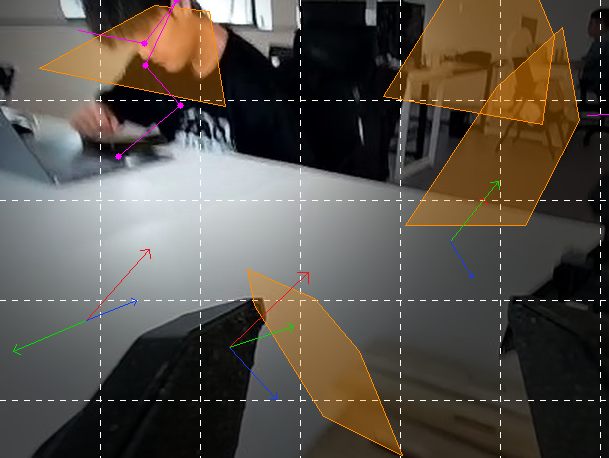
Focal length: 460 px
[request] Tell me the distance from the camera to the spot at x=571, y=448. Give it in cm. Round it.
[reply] Approximately 6 centimeters.
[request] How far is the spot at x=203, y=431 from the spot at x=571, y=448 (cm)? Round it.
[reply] It's about 6 centimeters.
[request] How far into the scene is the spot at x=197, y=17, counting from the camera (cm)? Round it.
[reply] 100 centimeters from the camera.
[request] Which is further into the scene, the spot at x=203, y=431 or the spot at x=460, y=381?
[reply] The spot at x=460, y=381 sits farther back.
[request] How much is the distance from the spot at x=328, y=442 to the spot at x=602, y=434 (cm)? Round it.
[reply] approx 25 centimeters
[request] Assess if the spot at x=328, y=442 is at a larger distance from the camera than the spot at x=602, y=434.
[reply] Yes
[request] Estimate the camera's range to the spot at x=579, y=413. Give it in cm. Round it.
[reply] Maybe 6 centimeters.
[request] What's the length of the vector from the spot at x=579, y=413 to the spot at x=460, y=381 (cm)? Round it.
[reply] I get 32 centimeters.
